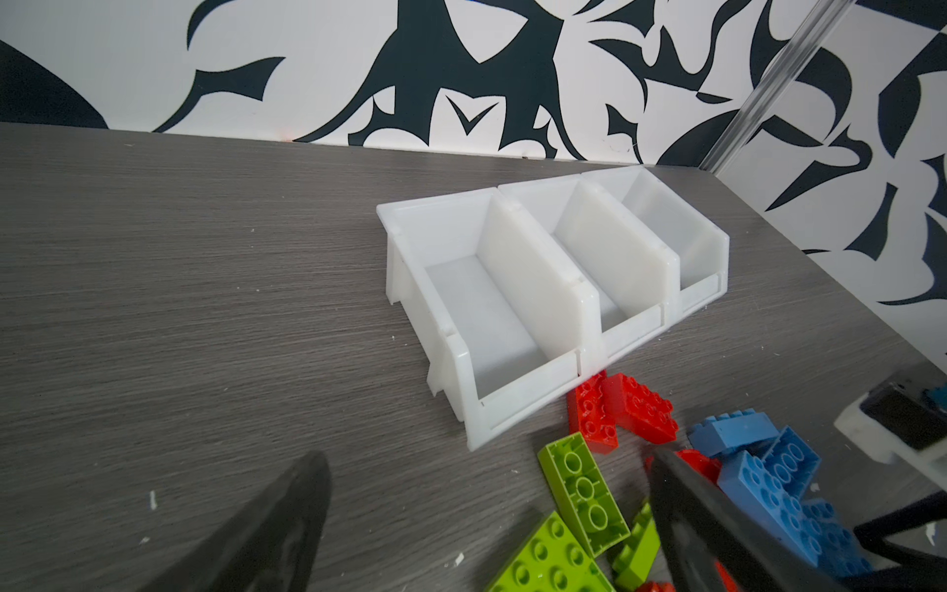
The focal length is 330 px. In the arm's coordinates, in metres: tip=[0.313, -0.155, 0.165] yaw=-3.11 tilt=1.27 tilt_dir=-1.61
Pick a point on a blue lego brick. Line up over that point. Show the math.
Blue lego brick: at (747, 484)
Going straight down, the gripper lands at: (422, 565)
Gap right in the picture: about 0.236 m
Gap up in the picture: about 0.046 m
Picture right, in the arm's axes = (cos(yaw), sin(yaw)) = (cos(-3.11), sin(-3.11)) = (-1.000, -0.032)
Picture up, in the arm's axes = (-sin(yaw), cos(yaw)) = (0.032, -1.000)
Move = gap right * picture right + gap up * picture up = 0.236 * (-1.000, -0.032) + 0.046 * (0.032, -1.000) = (-0.235, -0.054) m
Goal = tip + move = (0.313, -0.155) + (-0.235, -0.054) = (0.078, -0.209) m
Distance to move = sqrt((-0.235)^2 + (-0.054)^2) = 0.241 m
Lined up already (within 0.02 m)? 0.241 >= 0.02, so no
